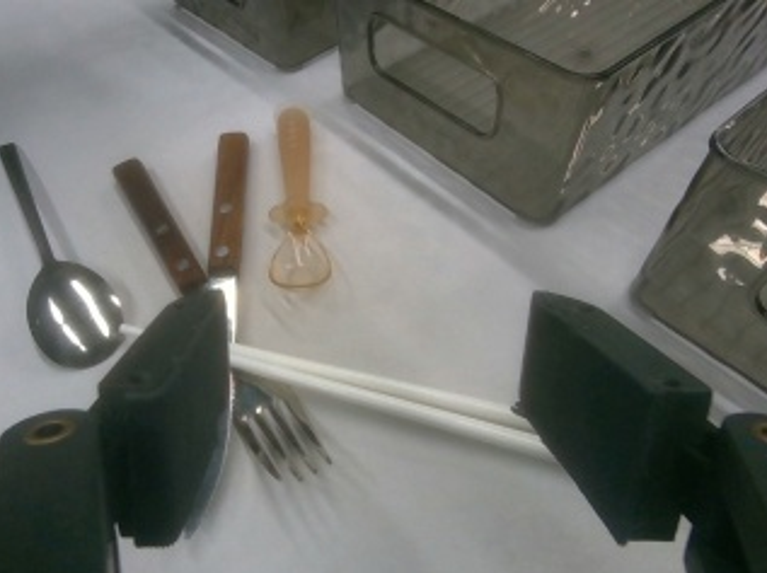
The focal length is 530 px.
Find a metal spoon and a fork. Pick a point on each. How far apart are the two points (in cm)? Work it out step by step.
Metal spoon: pixel (73, 308), depth ≈ 22.3 cm
Fork: pixel (269, 419), depth ≈ 19.5 cm
Difference in the image plane ≈ 9.6 cm
Depth difference = 22.3 - 19.5 = 2.8 cm
Total distance = √(difference in the image plane² + depth difference²) = √(9.6² + 2.8²) = 10.0 cm
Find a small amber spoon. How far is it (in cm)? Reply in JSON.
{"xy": [301, 267], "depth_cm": 23.8}
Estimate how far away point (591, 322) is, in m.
0.085
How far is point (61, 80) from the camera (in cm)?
35.0
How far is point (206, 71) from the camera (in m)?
0.342
